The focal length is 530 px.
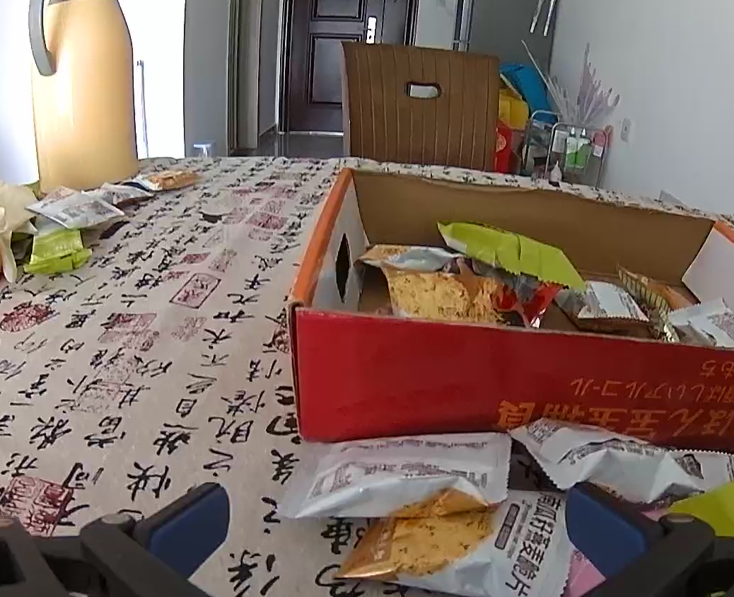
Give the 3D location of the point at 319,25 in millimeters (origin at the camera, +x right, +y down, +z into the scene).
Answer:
(-447, -2461, 4305)

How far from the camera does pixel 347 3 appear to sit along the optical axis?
13.794 ft

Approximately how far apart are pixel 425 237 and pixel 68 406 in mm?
288

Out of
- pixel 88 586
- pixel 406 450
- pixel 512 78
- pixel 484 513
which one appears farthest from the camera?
pixel 512 78

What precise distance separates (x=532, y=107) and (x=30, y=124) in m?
2.81

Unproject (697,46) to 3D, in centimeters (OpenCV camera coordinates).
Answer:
(98.6, -81.1, 125.9)

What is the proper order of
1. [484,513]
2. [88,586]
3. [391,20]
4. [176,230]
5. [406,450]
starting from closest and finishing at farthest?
[88,586]
[484,513]
[406,450]
[176,230]
[391,20]

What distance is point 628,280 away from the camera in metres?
0.36

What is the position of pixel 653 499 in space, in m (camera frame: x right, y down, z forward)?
(0.113, 0.077, 0.175)

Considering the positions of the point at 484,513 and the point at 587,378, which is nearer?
the point at 484,513

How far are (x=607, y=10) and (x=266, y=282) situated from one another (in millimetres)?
2300

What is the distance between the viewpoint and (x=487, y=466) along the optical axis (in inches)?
7.15

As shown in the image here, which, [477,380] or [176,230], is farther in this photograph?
[176,230]

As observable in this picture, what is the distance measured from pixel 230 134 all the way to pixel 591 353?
3.65 meters

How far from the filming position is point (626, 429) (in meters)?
0.22

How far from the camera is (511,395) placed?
0.702 ft

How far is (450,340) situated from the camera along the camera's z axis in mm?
202

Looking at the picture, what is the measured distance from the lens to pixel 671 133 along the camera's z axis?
1460mm

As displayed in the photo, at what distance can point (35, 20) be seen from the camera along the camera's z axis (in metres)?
0.45

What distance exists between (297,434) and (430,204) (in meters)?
0.23

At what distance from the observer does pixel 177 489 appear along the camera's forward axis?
204mm

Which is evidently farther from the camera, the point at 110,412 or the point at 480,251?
the point at 480,251

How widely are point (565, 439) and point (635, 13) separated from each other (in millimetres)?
2117
